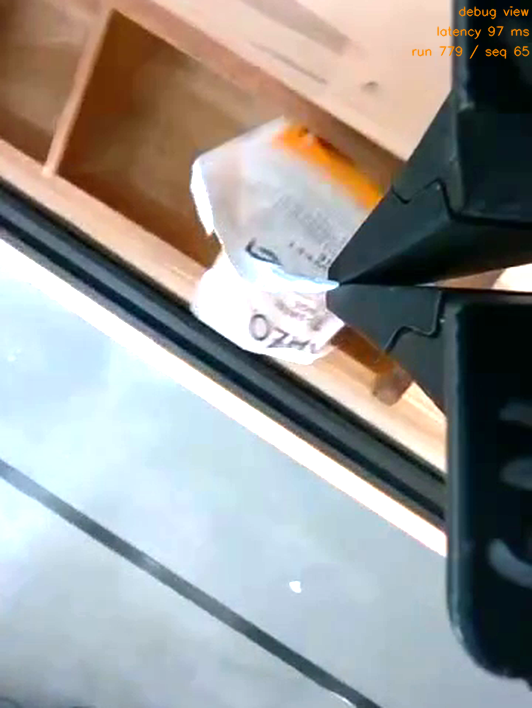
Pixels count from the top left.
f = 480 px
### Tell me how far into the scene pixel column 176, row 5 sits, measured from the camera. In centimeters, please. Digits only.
18.9

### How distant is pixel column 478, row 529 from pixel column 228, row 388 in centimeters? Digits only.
21.5

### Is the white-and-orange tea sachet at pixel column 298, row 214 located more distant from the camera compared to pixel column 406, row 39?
no

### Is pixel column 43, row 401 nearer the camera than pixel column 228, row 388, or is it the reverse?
pixel column 228, row 388

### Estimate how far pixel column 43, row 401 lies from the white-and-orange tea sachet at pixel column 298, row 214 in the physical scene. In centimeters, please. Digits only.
145.0

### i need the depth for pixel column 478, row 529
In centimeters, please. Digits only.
3.4

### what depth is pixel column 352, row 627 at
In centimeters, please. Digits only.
153.3

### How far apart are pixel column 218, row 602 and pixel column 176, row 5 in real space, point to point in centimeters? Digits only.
172.0

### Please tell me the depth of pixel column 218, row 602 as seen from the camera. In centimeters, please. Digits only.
161.3

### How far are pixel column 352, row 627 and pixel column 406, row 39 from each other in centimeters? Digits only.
168.2

